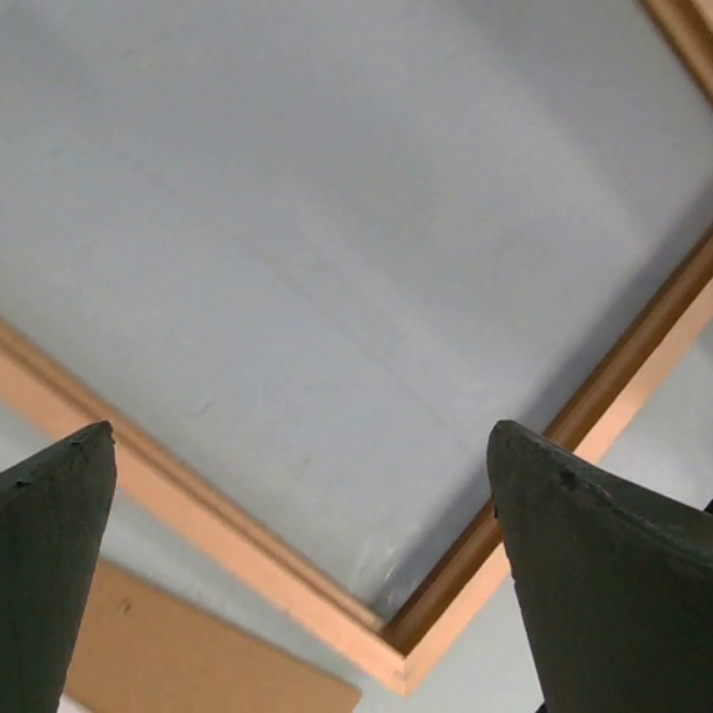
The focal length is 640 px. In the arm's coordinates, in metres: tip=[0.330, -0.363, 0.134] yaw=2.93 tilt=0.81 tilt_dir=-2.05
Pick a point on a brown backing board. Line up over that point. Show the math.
Brown backing board: pixel (164, 660)
Spot straight below the gripper: (224, 378)
Error right in the image ≈ -0.027 m
Error up in the image ≈ -0.121 m
Image right, in the arm's axes = (cos(yaw), sin(yaw)) = (cos(2.93), sin(2.93)) = (-0.978, 0.210)
Image up, in the arm's axes = (-sin(yaw), cos(yaw)) = (-0.210, -0.978)
Move = error right * image right + error up * image up = -0.027 * (-0.978, 0.210) + (-0.121) * (-0.210, -0.978) = (0.052, 0.113) m
Goal = tip + move = (0.330, -0.363) + (0.052, 0.113) = (0.382, -0.250) m
Length of the move = sqrt(0.052^2 + 0.113^2) = 0.124 m
Lined up already (within 0.02 m)? 0.124 >= 0.02, so no
